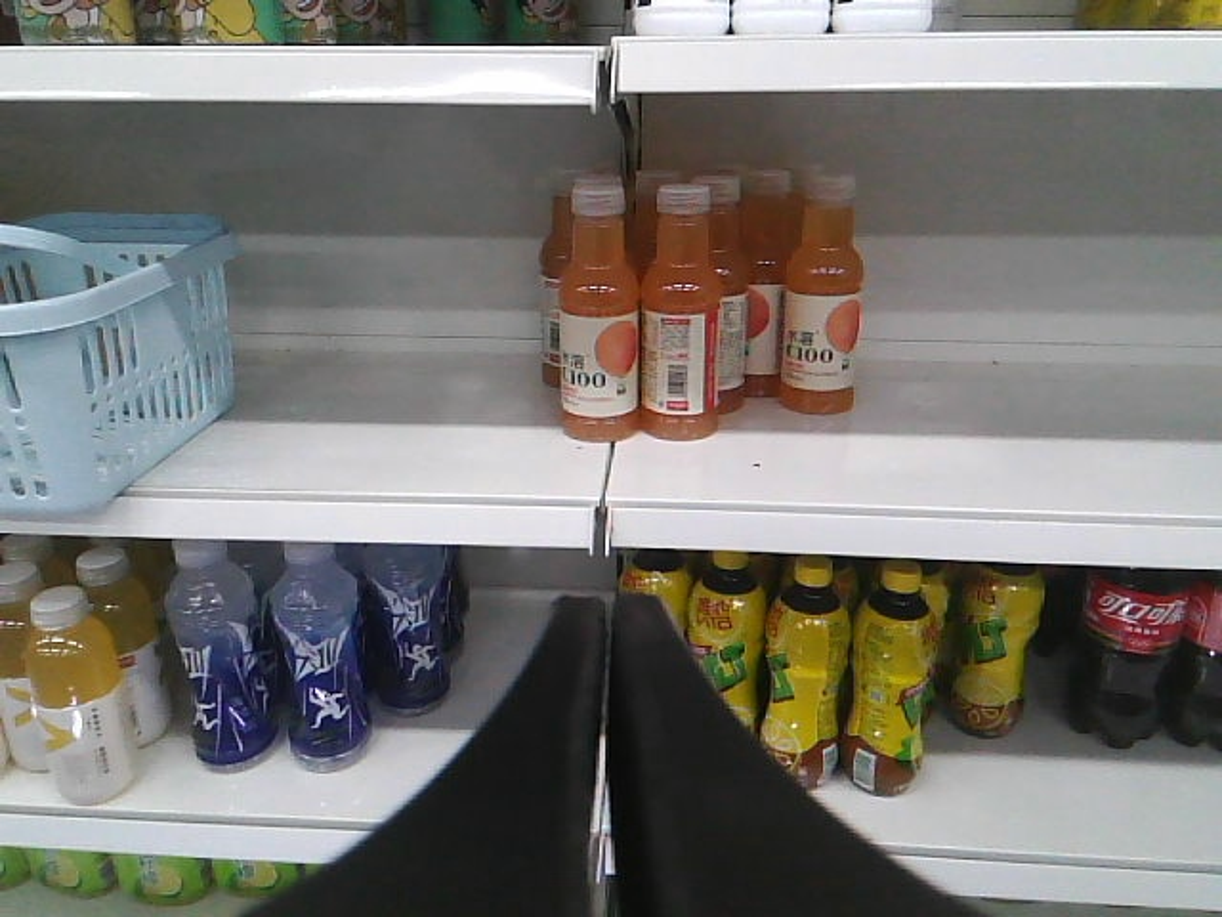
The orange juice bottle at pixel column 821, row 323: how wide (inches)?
2.3 in.
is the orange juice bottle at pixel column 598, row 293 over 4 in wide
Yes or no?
No.
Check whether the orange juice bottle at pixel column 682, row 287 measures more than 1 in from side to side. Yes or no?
Yes.
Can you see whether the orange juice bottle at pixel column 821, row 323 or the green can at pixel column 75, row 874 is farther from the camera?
The green can.
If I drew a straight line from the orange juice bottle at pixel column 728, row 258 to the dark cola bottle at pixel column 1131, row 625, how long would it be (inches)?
18.3 in.
